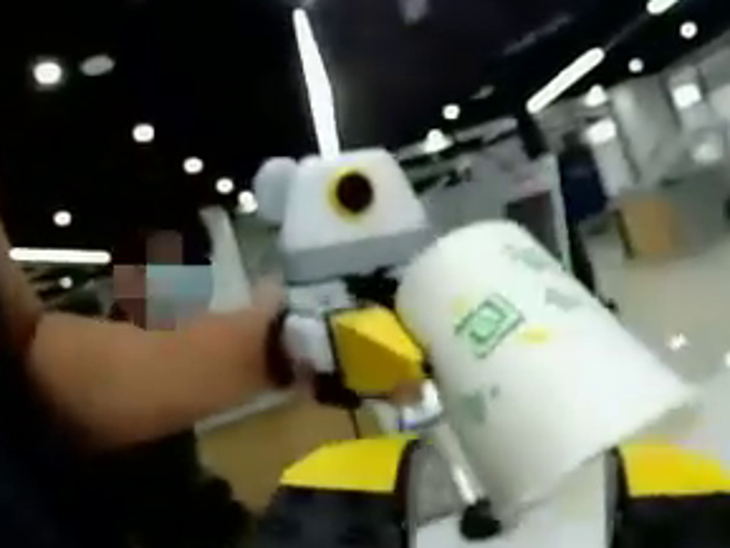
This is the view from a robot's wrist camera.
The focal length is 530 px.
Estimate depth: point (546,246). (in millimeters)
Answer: 695 millimeters
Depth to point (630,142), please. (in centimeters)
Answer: 517.3 centimeters
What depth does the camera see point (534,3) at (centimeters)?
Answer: 54.5 centimeters
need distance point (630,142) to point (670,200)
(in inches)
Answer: 32.0 inches
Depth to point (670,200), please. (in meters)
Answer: 4.860 meters
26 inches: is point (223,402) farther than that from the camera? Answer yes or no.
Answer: No
